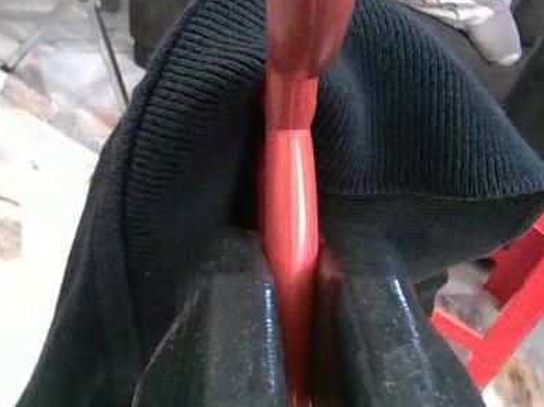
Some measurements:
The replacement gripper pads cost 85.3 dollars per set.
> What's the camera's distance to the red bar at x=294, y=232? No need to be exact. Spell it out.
eighty-three millimetres
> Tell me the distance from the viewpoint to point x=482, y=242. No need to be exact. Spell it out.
one hundred twenty millimetres
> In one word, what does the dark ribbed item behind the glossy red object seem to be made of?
Fabric
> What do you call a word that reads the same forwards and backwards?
A palindrome
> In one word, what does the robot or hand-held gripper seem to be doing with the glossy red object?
Grasping
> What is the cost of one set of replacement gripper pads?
85.3 dollars
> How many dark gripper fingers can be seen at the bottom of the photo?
Two fingers
